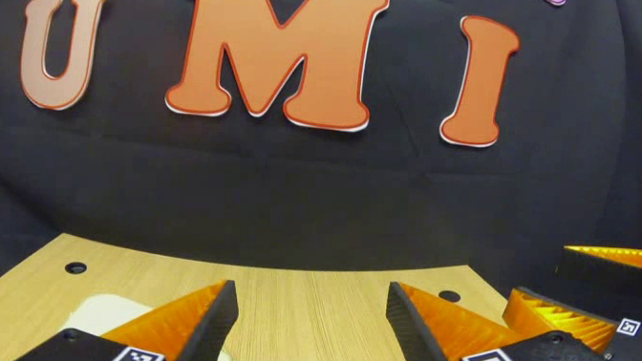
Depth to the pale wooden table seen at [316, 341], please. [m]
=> It's 0.515 metres away.
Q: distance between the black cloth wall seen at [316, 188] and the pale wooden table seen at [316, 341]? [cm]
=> It's about 35.5 centimetres.
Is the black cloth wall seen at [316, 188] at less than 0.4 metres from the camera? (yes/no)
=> No
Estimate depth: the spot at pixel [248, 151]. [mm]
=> Roughly 579 millimetres from the viewpoint.
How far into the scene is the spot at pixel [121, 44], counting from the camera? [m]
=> Somewhere near 0.454 metres.
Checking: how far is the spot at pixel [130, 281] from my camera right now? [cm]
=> Somewhere near 56.1 centimetres.
